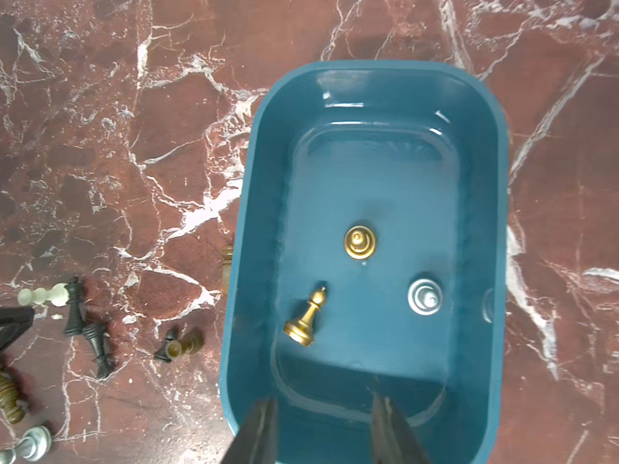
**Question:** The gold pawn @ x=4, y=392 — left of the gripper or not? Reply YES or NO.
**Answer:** YES

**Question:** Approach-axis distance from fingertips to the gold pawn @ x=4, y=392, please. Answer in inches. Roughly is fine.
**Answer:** ~6 inches

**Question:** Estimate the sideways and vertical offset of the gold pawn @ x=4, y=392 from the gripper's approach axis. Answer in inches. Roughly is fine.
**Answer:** left by 11 inches and down by 7 inches

